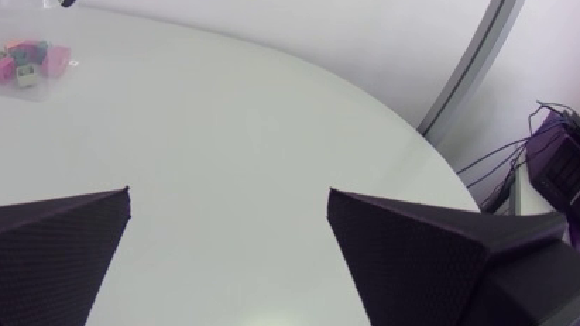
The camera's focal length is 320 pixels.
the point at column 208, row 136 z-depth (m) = 0.457
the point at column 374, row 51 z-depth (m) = 0.816
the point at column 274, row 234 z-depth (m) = 0.384
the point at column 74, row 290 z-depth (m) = 0.062
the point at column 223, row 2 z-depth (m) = 0.675
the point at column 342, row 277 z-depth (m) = 0.375
